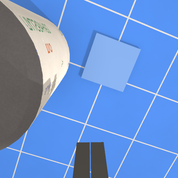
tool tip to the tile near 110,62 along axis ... 0.045 meters
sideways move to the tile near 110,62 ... right by 0.021 meters
